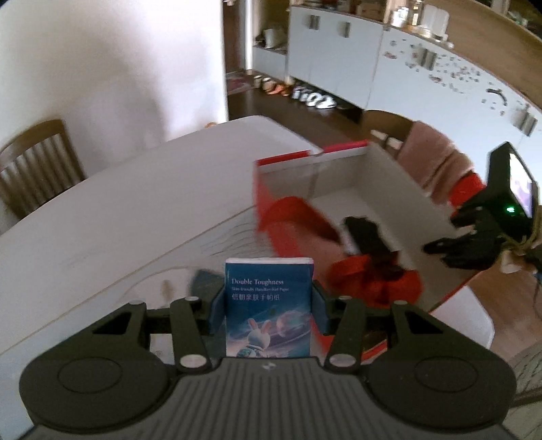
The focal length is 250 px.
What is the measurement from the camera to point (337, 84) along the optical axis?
201.3 cm

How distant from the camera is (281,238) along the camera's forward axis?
0.310 meters

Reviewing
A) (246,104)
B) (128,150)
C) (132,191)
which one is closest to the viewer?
(132,191)

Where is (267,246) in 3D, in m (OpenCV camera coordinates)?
(-0.005, 0.041, 0.393)

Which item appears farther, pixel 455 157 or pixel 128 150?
pixel 128 150

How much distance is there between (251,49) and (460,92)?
2.352m

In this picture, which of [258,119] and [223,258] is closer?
[223,258]

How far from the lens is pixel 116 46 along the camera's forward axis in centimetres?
74.0

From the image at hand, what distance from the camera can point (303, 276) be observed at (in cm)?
12.7

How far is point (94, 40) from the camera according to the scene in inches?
25.65

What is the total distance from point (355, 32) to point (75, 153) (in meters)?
2.078

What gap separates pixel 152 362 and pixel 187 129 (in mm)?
1440

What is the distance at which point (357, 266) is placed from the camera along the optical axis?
0.281 metres

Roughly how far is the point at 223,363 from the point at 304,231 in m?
0.262

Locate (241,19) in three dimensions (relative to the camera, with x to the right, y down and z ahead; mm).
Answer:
(-332, -2352, 2284)

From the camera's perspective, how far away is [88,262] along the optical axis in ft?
1.157

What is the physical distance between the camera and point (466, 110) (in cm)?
123.2

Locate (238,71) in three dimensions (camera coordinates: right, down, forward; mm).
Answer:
(-414, -1893, 2839)

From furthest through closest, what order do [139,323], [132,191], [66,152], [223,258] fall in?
1. [66,152]
2. [132,191]
3. [223,258]
4. [139,323]

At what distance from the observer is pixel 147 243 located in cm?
38.6

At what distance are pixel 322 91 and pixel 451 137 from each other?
1.329 meters

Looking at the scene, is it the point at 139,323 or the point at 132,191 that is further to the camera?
the point at 132,191

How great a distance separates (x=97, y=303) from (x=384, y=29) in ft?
7.130
